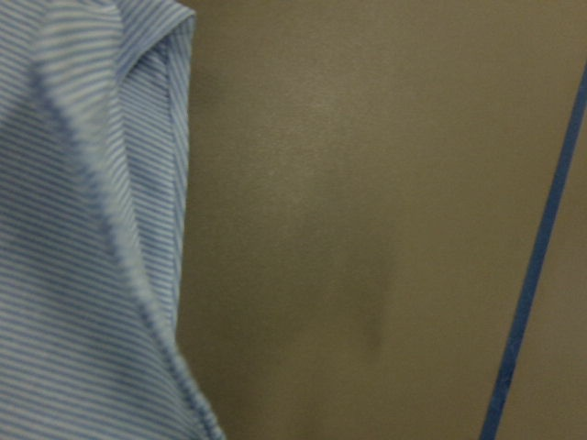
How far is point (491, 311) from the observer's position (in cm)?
21.9

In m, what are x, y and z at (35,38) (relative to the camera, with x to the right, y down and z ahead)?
(-0.089, -0.061, 0.144)

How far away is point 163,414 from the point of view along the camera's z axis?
0.150m

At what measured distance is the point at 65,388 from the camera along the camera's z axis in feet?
0.457

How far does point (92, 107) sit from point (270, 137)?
7.0 cm

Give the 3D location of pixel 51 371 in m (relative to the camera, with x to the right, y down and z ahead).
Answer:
(-0.079, 0.050, 0.138)

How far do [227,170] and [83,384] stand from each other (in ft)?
0.304

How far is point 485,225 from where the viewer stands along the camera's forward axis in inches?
8.81

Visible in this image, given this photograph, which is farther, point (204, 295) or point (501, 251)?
point (501, 251)

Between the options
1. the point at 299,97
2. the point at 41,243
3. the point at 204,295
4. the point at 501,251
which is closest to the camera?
the point at 41,243

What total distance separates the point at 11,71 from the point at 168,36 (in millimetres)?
55

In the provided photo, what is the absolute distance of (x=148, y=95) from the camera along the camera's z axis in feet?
0.534

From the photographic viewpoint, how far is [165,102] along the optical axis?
0.165 meters

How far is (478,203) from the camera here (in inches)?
8.80

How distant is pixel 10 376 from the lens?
0.439 feet

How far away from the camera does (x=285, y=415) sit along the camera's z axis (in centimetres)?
17.2

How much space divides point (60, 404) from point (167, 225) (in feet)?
0.224

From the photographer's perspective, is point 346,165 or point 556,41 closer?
point 346,165

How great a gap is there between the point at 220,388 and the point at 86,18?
0.470 feet

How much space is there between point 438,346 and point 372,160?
95 mm

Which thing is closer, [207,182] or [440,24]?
[207,182]

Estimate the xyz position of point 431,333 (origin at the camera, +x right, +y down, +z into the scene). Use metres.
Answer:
(0.066, 0.055, 0.203)

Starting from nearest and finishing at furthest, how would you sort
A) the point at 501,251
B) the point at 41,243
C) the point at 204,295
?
the point at 41,243 → the point at 204,295 → the point at 501,251
